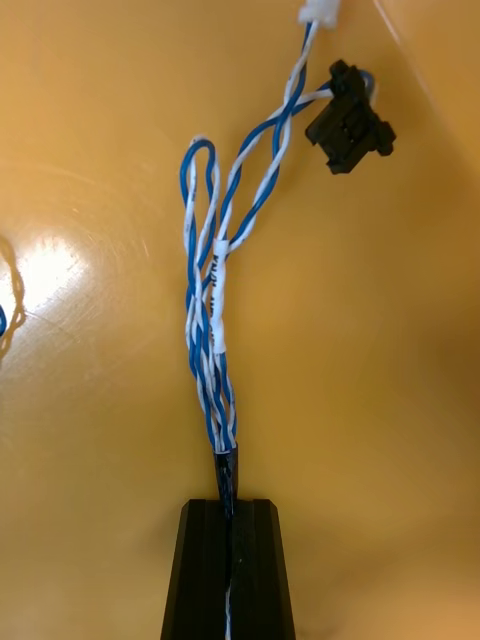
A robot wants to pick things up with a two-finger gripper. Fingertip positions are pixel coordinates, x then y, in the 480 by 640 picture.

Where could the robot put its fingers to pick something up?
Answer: [[263, 165], [398, 88]]

